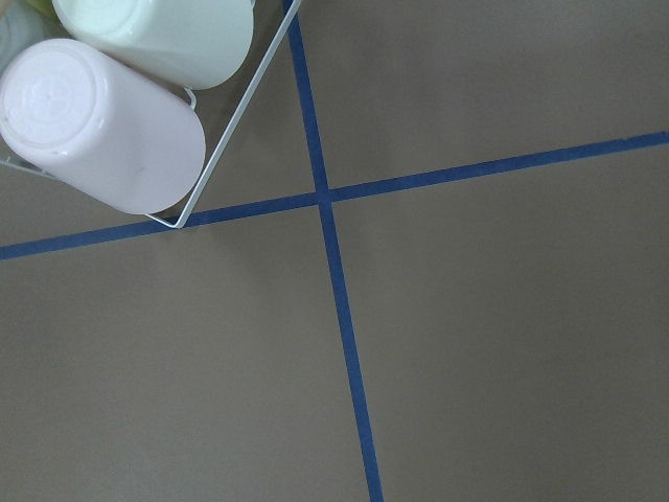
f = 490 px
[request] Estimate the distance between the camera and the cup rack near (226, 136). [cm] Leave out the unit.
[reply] 36.8
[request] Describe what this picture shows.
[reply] White cup-like containers sit in a white wire rack at the upper left, on a plain grey-brown surface marked with crossing blue lines.
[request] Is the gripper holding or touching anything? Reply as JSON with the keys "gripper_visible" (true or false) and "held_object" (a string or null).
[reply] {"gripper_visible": false, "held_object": null}
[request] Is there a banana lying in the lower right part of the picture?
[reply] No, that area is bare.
